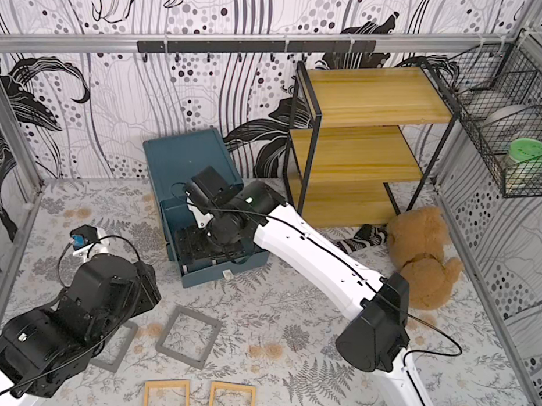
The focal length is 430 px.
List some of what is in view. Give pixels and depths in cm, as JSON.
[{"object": "white bowl in basket", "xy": [497, 115], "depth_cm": 83.4}, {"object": "black wire basket", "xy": [531, 119], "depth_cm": 80.2}, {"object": "yellow black shelf rack", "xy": [363, 144], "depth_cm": 108.2}, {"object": "green lid container", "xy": [522, 148], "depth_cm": 80.9}]
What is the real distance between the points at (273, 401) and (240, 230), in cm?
42.2
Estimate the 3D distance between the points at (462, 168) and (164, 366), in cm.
95.5
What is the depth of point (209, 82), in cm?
103.9
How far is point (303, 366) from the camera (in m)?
0.89
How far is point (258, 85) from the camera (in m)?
1.05
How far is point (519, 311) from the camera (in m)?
0.96
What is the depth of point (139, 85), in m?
1.04
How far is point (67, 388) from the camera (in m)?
0.87
